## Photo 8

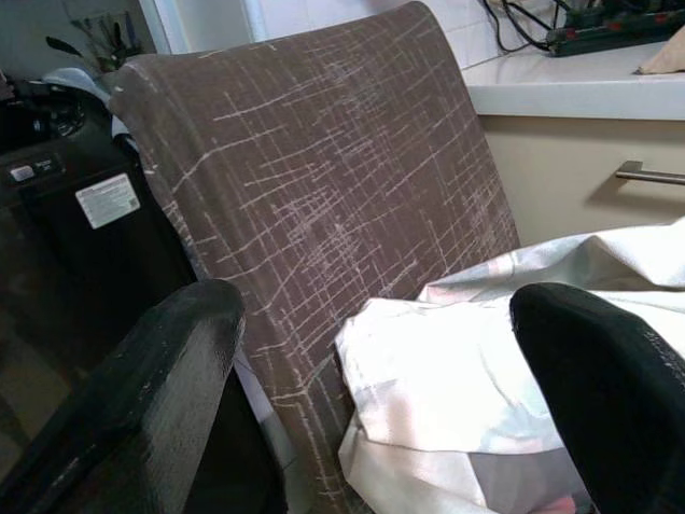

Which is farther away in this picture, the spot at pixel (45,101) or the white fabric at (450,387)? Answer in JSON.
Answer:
{"estimate": "spot at pixel (45,101)"}
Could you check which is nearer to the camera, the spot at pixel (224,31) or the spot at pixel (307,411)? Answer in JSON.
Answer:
{"estimate": "spot at pixel (307,411)"}
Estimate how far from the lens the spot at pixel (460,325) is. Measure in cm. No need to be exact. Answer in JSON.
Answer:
{"estimate_cm": 34}
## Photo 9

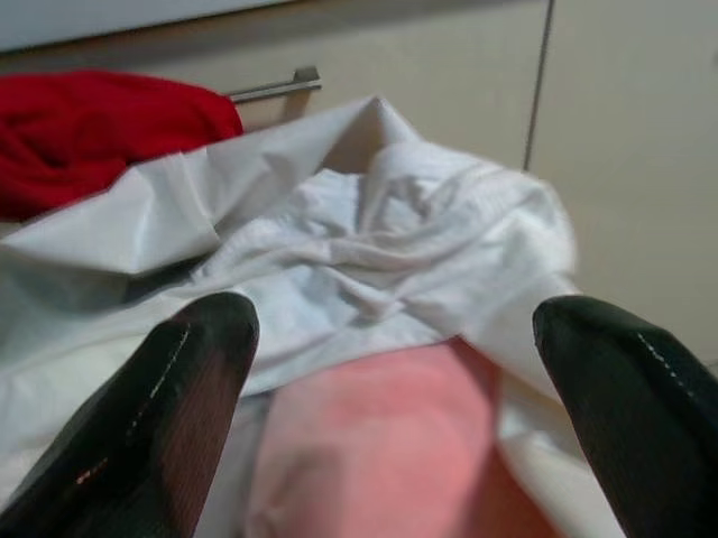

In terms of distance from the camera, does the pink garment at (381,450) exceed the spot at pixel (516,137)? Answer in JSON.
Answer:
{"estimate": false}
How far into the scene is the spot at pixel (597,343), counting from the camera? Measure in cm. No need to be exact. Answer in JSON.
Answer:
{"estimate_cm": 8}
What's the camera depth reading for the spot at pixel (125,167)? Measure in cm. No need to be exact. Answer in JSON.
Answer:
{"estimate_cm": 26}
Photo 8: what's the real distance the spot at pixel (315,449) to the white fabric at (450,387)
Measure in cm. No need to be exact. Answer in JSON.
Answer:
{"estimate_cm": 13}
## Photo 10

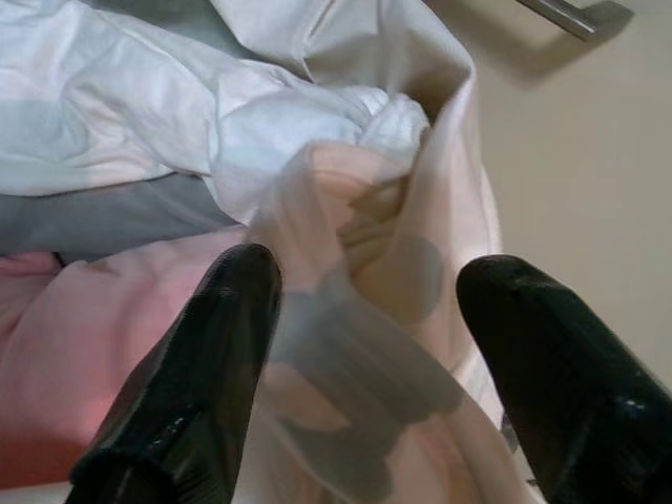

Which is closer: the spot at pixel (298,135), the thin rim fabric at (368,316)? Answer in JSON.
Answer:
{"estimate": "thin rim fabric at (368,316)"}
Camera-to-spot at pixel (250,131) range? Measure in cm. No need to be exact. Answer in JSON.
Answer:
{"estimate_cm": 20}
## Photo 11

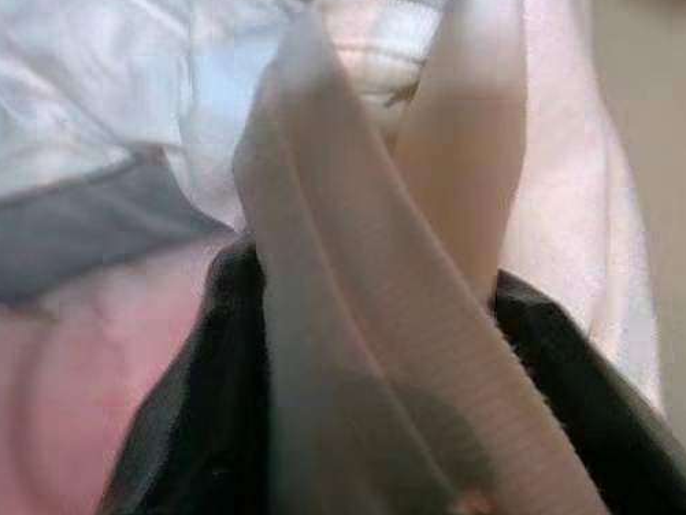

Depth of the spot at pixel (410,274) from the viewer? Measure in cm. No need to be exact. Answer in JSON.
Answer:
{"estimate_cm": 6}
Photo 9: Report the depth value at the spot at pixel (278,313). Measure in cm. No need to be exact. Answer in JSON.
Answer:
{"estimate_cm": 22}
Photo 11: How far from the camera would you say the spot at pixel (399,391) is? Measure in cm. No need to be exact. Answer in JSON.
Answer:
{"estimate_cm": 6}
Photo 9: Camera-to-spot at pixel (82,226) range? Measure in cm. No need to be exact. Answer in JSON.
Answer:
{"estimate_cm": 21}
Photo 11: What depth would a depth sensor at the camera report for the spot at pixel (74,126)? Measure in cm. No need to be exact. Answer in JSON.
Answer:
{"estimate_cm": 20}
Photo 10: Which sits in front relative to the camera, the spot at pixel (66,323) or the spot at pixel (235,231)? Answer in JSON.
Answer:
{"estimate": "spot at pixel (66,323)"}
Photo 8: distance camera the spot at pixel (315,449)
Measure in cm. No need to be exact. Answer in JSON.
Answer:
{"estimate_cm": 36}
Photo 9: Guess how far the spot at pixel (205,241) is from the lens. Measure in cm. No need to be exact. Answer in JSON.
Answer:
{"estimate_cm": 24}
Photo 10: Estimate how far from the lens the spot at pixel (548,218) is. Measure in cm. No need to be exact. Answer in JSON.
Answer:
{"estimate_cm": 31}
